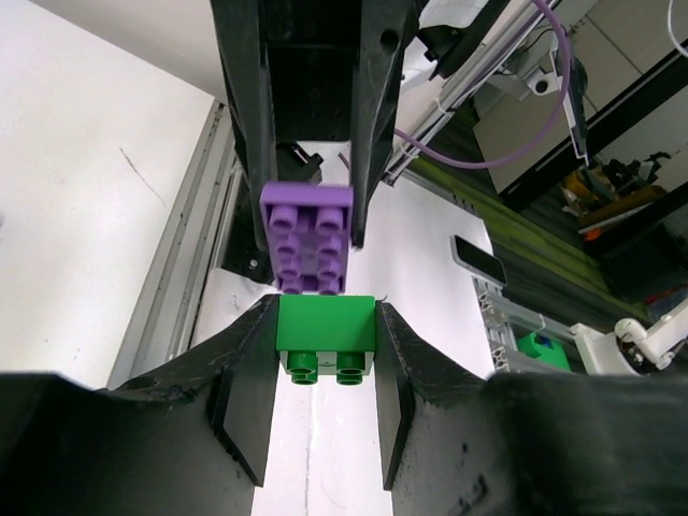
Measure the straight-line distance from the point at (189, 331) to the point at (347, 428). Report lengths in inches. Round it. Write numbers in words.
nine inches
Can you tell how far the point at (319, 385) is from the camera? Report lengths in inches. Round it. Write numbers in words.
twenty inches
Give an estimate of the distance between the point at (615, 20) and the point at (319, 385). Report lengths in inches. Round it. Write numbers in words.
one hundred forty-five inches
Check: the point at (347, 428) nearer than 14 inches to camera? Return a boolean.
false
the depth at the point at (624, 63)? Report lengths in inches. Round it. Write numbers in words.
one hundred thirteen inches
Check if the point at (615, 20) is closer to camera than the point at (654, 435). Return a boolean.
false
How far do you reckon the point at (654, 435) is from the point at (624, 63)? Report lengths in inches. Round it. Write numbers in words.
one hundred forty-five inches
